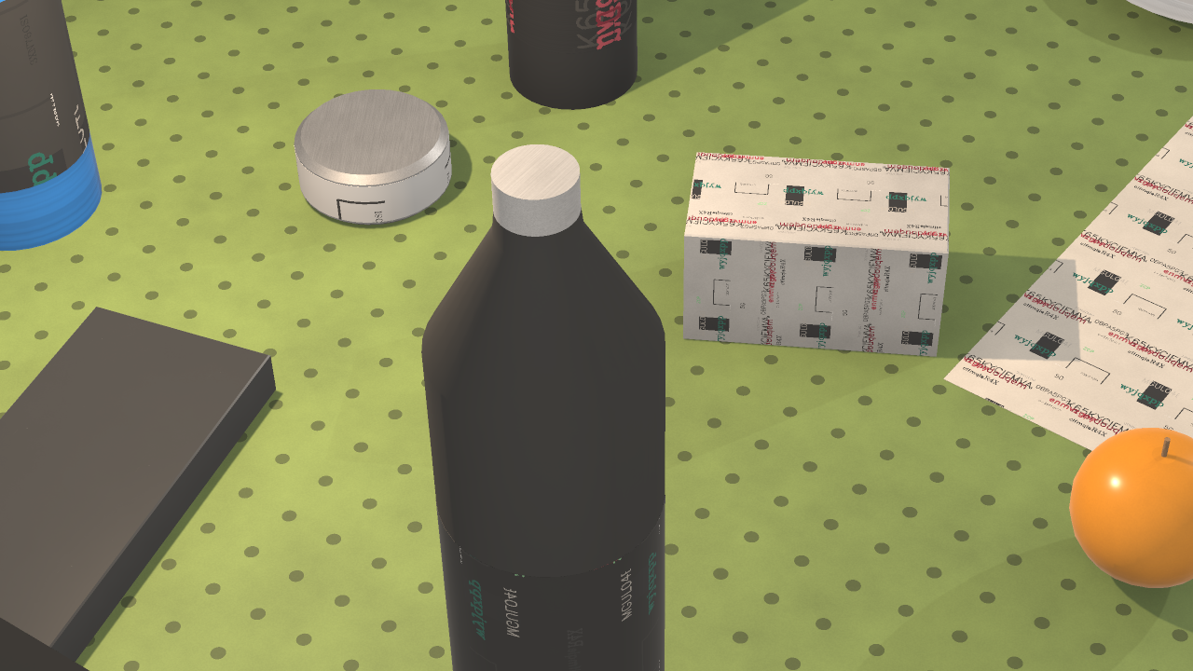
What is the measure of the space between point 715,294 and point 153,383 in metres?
0.282

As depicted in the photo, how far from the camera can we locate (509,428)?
0.765 meters

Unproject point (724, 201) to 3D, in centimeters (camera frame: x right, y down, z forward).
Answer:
(6.4, -6.7, 110.7)

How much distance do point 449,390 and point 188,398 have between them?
0.336m

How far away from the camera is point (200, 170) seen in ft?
4.092

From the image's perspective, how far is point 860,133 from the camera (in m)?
1.261

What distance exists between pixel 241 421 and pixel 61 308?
144 millimetres

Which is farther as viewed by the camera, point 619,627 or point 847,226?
point 847,226

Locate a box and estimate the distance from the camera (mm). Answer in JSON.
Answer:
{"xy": [815, 253], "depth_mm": 1086}

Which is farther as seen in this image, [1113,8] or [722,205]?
[1113,8]

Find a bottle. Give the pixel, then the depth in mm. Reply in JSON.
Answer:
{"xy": [548, 439], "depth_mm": 767}

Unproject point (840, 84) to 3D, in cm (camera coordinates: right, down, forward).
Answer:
(14.3, -14.7, 129.6)

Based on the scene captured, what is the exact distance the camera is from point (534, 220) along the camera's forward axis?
73.7 cm

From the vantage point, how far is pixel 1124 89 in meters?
1.287

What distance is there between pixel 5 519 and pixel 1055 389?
513 millimetres

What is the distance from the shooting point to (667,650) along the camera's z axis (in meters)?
0.987

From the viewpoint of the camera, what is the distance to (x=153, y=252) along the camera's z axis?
1196 mm

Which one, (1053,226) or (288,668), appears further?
(1053,226)

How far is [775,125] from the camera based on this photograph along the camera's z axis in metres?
1.268
